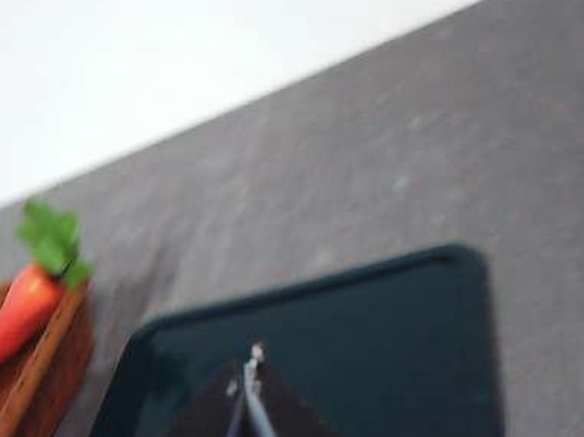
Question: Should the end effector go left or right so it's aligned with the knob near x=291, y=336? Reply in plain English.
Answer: I'd need a view that shows the knob, and this one doesn't.

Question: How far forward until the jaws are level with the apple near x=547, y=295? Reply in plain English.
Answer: This photo doesn't show any apple.

